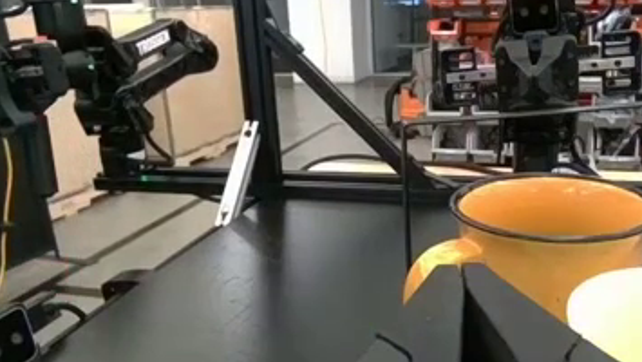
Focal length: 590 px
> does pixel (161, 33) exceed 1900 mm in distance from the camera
no
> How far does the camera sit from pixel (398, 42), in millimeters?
approx. 4875 mm
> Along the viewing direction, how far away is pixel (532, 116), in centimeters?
approx. 49.1 cm
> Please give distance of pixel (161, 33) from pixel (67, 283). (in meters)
approx. 1.998 m
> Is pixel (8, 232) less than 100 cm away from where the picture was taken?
no
